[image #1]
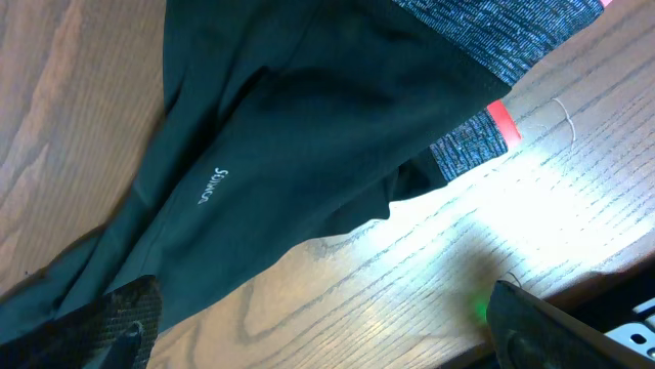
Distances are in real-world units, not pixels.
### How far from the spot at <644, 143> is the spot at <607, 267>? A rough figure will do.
9 cm

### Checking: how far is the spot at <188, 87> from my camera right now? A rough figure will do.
21 cm

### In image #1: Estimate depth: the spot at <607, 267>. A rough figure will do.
23 cm

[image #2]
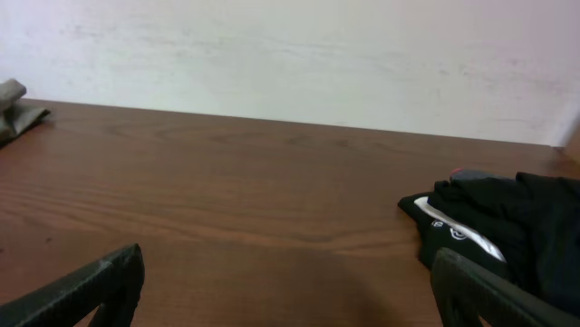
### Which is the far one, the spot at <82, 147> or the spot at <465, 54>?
the spot at <465, 54>

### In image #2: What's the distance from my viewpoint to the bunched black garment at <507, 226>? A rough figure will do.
28 cm

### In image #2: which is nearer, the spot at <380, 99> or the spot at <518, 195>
the spot at <518, 195>

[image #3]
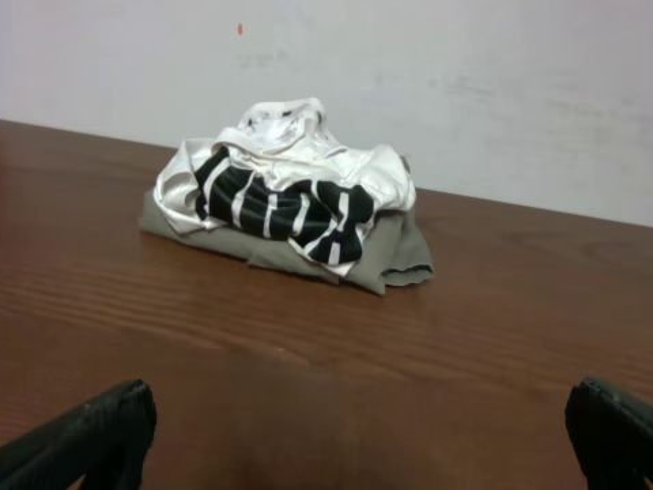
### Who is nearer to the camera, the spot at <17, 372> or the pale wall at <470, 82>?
the spot at <17, 372>

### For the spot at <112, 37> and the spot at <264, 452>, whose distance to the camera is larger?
the spot at <112, 37>

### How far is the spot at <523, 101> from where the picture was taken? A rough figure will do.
53 cm

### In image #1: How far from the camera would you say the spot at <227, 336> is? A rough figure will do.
33 cm

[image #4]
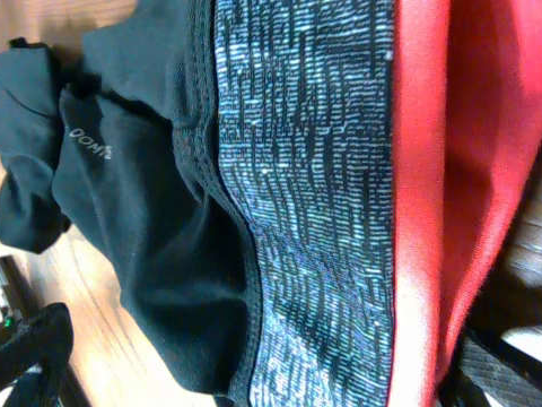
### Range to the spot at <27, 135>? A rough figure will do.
23 cm

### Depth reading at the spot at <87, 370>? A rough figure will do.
34 cm

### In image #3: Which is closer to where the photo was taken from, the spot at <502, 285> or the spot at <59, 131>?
the spot at <502, 285>

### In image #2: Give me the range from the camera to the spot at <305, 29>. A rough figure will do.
53 cm

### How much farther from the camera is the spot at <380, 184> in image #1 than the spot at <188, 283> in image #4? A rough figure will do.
7 cm

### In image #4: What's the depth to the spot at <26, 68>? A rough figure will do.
22 cm

